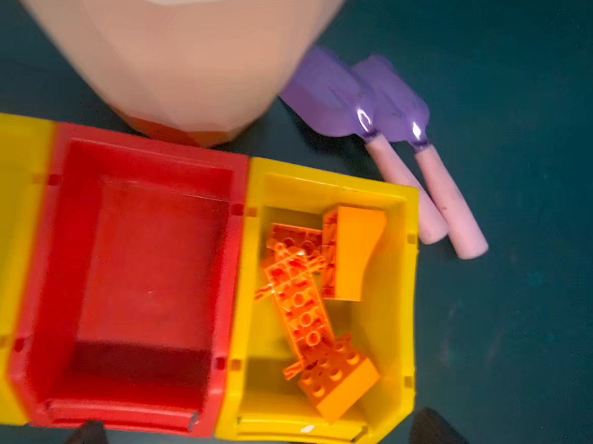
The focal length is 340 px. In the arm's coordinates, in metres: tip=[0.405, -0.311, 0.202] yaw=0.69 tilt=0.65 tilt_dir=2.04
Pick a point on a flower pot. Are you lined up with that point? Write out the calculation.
Flower pot: pixel (184, 55)
Where the gripper would land if lowered straight down: (219, 351)
Error right in the picture ≈ -0.023 m
Error up in the picture ≈ 0.125 m
Picture right, in the arm's axes = (cos(yaw), sin(yaw)) = (cos(0.69), sin(0.69)) = (0.771, 0.637)
Picture up, in the arm's axes = (-sin(yaw), cos(yaw)) = (-0.637, 0.771)
Move = error right × picture right + error up × picture up = -0.023 × (0.771, 0.637) + 0.125 × (-0.637, 0.771) = (-0.097, 0.082) m
Target = tip + move = (0.405, -0.311) + (-0.097, 0.082) = (0.308, -0.229) m
Distance to move = √((-0.097)² + 0.082²) = 0.127 m
Lined up (within 0.02 m)? 0.127 ≥ 0.02, so no
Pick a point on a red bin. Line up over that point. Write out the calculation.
Red bin: pixel (151, 268)
Where the gripper would land if lowered straight down: (219, 351)
Error right in the picture ≈ -0.049 m
Error up in the picture ≈ 0.049 m
Picture right, in the arm's axes = (cos(yaw), sin(yaw)) = (cos(0.69), sin(0.69)) = (0.771, 0.637)
Picture up, in the arm's axes = (-sin(yaw), cos(yaw)) = (-0.637, 0.771)
Move = error right × picture right + error up × picture up = -0.049 × (0.771, 0.637) + 0.049 × (-0.637, 0.771) = (-0.069, 0.007) m
Target = tip + move = (0.405, -0.311) + (-0.069, 0.007) = (0.336, -0.304) m
Distance to move = √((-0.069)² + 0.007²) = 0.069 m
Lined up to begin with (within 0.02 m)? 0.069 ≥ 0.02, so no
